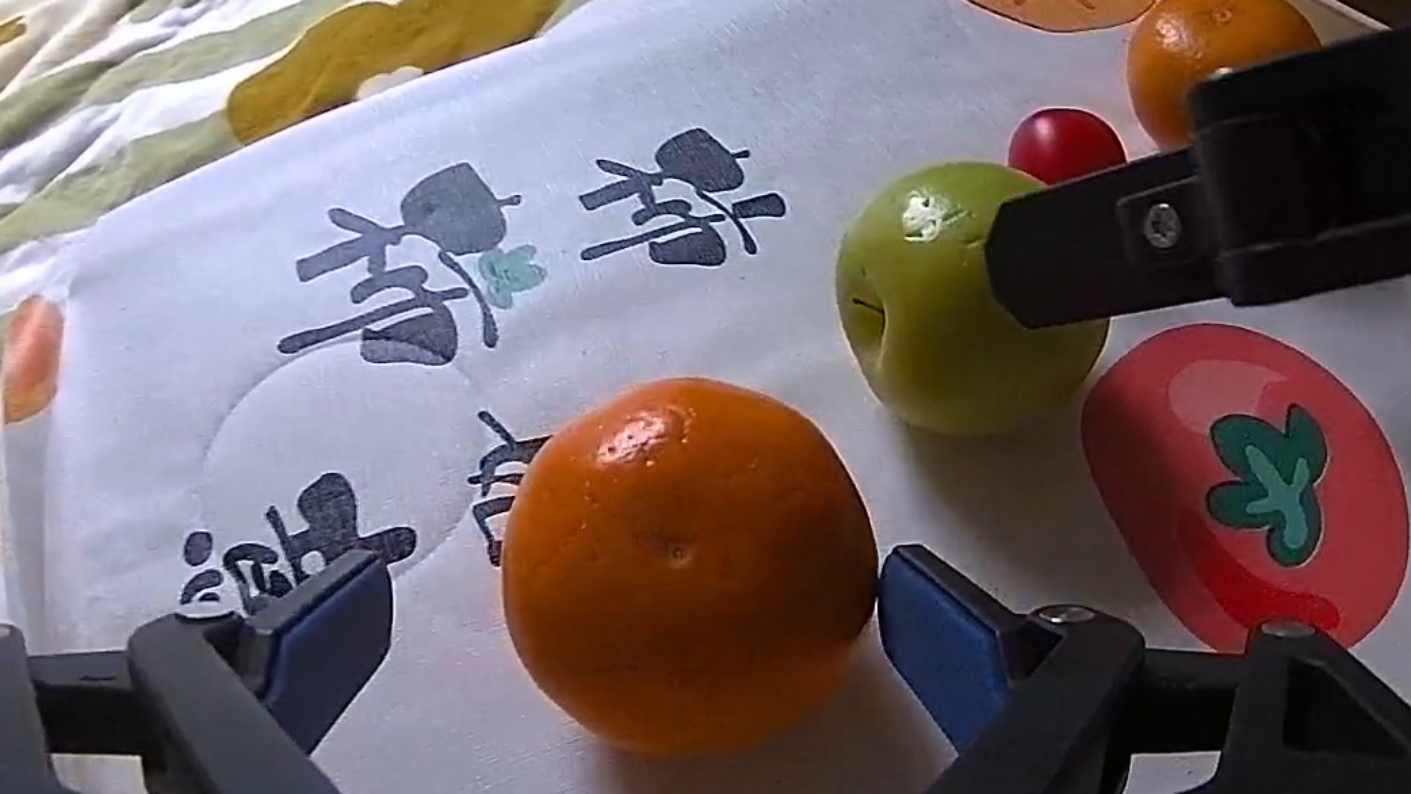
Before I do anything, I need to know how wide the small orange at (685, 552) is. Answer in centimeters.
Looks like 5.4 cm.

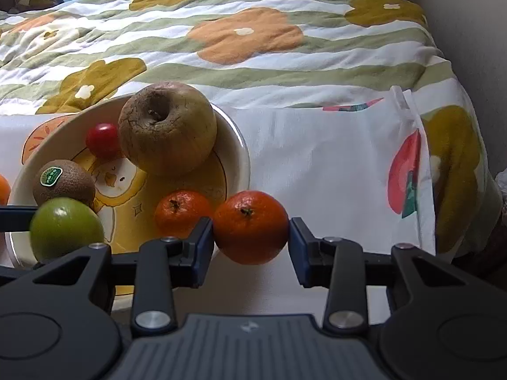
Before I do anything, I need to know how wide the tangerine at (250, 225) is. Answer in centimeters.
Looks like 3.0 cm.

